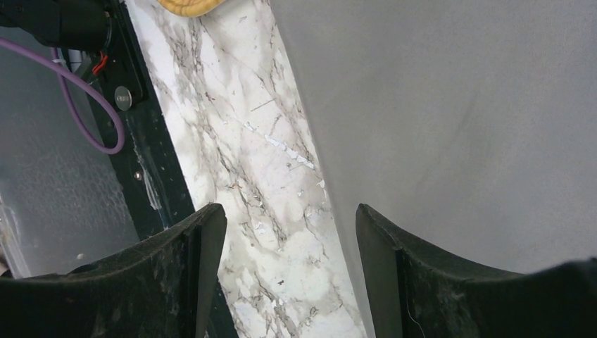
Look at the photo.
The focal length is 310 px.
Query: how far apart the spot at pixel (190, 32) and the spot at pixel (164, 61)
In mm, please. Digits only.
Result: 50
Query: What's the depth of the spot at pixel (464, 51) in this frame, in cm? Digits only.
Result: 21.5
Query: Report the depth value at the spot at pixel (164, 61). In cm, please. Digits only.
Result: 34.5
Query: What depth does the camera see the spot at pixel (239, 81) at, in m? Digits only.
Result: 0.309
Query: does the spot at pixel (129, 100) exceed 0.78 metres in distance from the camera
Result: No
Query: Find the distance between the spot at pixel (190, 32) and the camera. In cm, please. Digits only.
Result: 32.1
